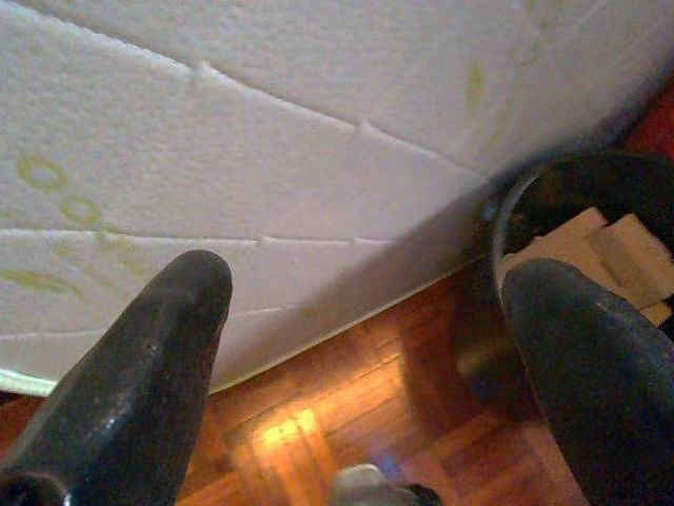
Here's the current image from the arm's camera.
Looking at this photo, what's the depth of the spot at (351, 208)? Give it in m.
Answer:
roughly 0.325 metres
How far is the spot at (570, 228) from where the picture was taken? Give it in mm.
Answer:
roughly 494 millimetres
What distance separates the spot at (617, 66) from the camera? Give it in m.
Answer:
roughly 0.354 metres
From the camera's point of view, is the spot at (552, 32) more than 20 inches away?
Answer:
nope
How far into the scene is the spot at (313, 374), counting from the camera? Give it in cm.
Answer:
roughly 61.0 centimetres
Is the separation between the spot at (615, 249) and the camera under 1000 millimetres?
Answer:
yep
